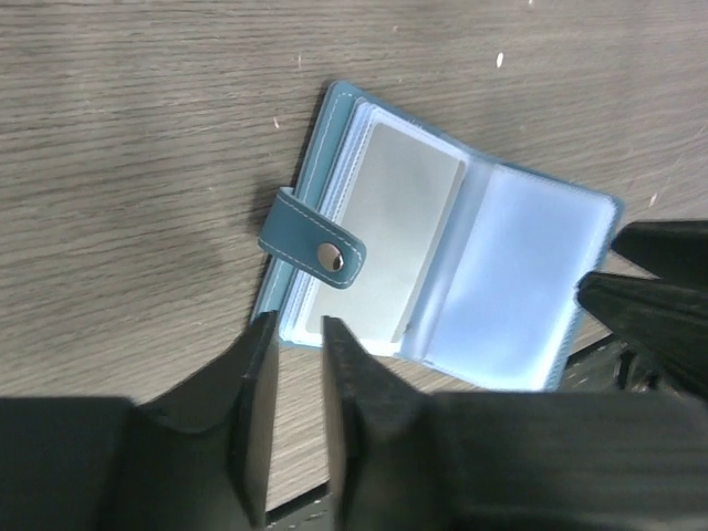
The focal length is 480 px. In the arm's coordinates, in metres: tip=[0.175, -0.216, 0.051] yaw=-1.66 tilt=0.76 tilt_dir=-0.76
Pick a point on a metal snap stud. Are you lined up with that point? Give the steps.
Metal snap stud: pixel (328, 253)
Going straight down, the gripper lands at: (244, 287)
Error right in the picture ~ 0.018 m
Error up in the picture ~ 0.018 m
Picture right, in the arm's axes = (cos(yaw), sin(yaw)) = (cos(-1.66), sin(-1.66)) = (-0.089, -0.996)
Picture up, in the arm's axes = (-sin(yaw), cos(yaw)) = (0.996, -0.089)
Move = error right * picture right + error up * picture up = 0.018 * (-0.089, -0.996) + 0.018 * (0.996, -0.089) = (0.016, -0.020) m
Goal = tip + move = (0.175, -0.216) + (0.016, -0.020) = (0.191, -0.236) m
Length of the move = sqrt(0.016**2 + (-0.020)**2) = 0.026 m
Lined up (within 0.02 m)? 0.026 >= 0.02, so no
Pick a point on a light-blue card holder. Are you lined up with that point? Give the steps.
Light-blue card holder: pixel (435, 243)
Going straight down, the gripper lands at: (244, 287)
Error right in the picture ~ 0.089 m
Error up in the picture ~ 0.008 m
Picture right, in the arm's axes = (cos(yaw), sin(yaw)) = (cos(-1.66), sin(-1.66)) = (-0.089, -0.996)
Picture up, in the arm's axes = (-sin(yaw), cos(yaw)) = (0.996, -0.089)
Move = error right * picture right + error up * picture up = 0.089 * (-0.089, -0.996) + 0.008 * (0.996, -0.089) = (0.000, -0.089) m
Goal = tip + move = (0.175, -0.216) + (0.000, -0.089) = (0.175, -0.305) m
Length of the move = sqrt(0.000**2 + (-0.089)**2) = 0.089 m
Lined up (within 0.02 m)? 0.089 >= 0.02, so no
